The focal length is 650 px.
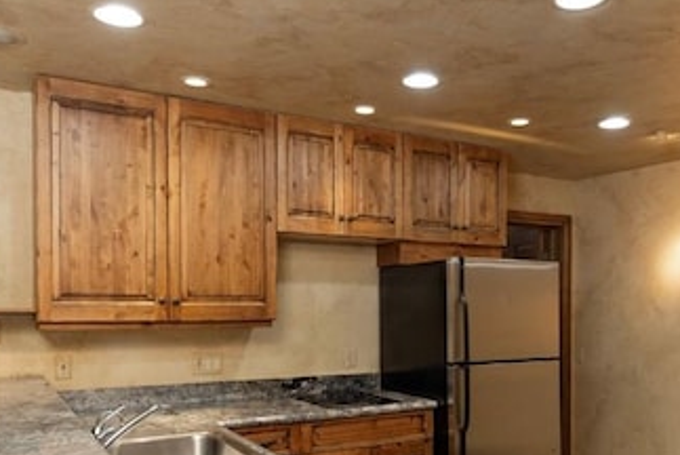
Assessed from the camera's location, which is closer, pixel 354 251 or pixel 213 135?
pixel 213 135

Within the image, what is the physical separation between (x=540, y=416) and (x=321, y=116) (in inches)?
81.7

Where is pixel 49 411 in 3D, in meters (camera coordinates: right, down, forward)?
(-0.90, 0.58, 2.09)

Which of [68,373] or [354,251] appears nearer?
[68,373]

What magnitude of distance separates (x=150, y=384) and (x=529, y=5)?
2.55 meters

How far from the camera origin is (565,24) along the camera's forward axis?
233 centimetres

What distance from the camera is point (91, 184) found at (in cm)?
308

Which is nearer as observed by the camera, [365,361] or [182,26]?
[182,26]

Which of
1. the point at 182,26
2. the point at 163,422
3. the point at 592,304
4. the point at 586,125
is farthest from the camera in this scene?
the point at 592,304

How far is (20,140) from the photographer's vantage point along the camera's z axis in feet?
10.9

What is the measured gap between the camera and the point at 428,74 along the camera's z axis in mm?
2877

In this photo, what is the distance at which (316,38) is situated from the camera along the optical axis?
256 cm

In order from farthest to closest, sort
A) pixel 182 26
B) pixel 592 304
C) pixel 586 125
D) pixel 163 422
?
pixel 592 304 → pixel 586 125 → pixel 163 422 → pixel 182 26

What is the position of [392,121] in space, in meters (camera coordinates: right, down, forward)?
(0.30, -0.56, 3.59)

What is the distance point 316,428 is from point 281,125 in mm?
1561

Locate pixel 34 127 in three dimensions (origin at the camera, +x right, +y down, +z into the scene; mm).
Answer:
(-1294, -409, 3042)

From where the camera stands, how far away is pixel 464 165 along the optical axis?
399 centimetres

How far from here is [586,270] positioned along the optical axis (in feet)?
16.3

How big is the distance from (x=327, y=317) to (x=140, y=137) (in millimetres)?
1473

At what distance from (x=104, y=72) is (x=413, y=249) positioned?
1.83 metres

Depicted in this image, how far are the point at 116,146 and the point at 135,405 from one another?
4.19 feet

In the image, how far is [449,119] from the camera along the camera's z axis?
11.5 feet

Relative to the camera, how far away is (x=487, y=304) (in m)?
3.49
